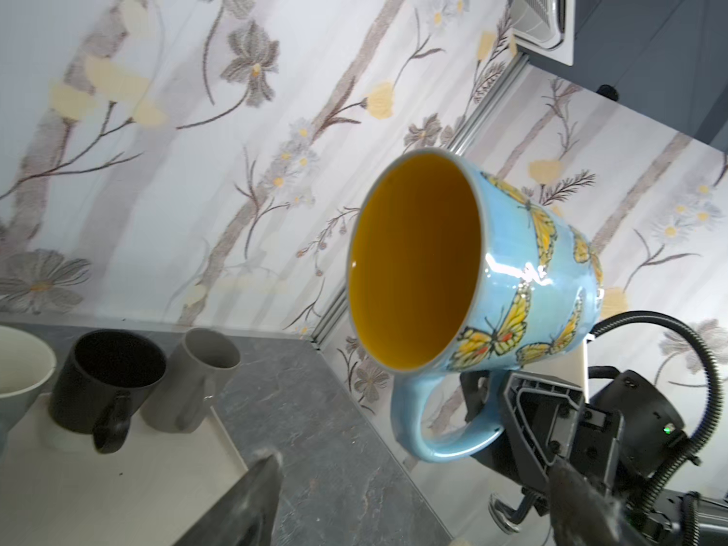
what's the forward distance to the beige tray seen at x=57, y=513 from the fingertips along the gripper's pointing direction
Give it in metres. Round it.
0.12 m.
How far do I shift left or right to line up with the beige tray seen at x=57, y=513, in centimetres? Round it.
Left 33 cm.
